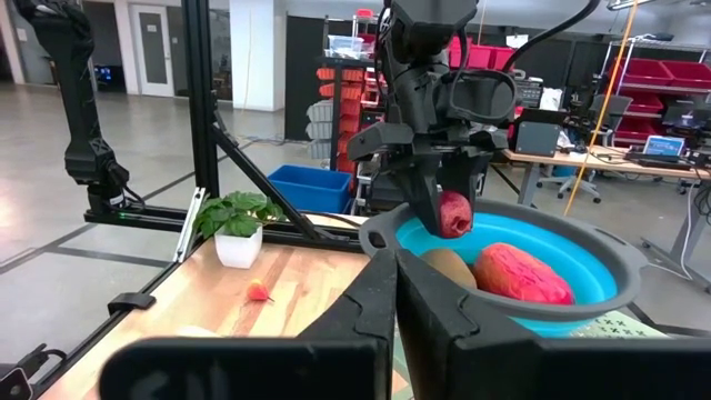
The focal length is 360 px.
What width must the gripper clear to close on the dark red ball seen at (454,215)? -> 1.2 inches
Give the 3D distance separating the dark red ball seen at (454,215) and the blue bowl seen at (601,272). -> 5.3 inches
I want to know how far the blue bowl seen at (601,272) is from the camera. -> 12.3 inches
